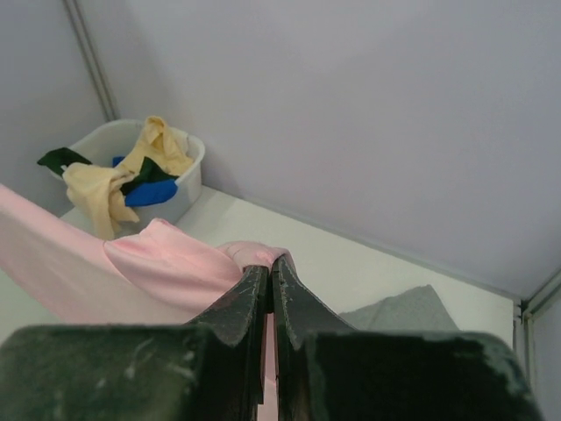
Q: Estimate the distance between the camera and the grey tee @ (408,310). I need it in cm.
A: 71.2
Q: Taking depth into account, what's the distance between the spot at pixel (257,159) and the grey tee @ (408,310)? I need it in cm.
A: 49.8
Q: Estimate how far from the lens the spot at pixel (351,148) is. I need it in cm.
A: 72.9
Q: Give the depth of the spot at pixel (383,48) relative to the camera. I need it in cm.
A: 57.8
Q: How far from the spot at pixel (539,140) is the spot at pixel (292,52)? I need it in cm.
A: 45.6
